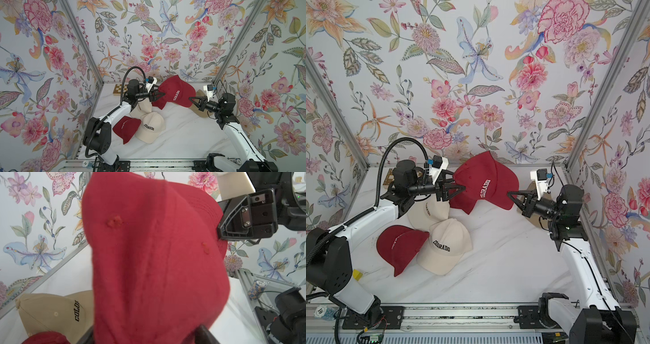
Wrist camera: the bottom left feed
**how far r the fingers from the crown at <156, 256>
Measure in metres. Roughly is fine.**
It measures 0.05m.

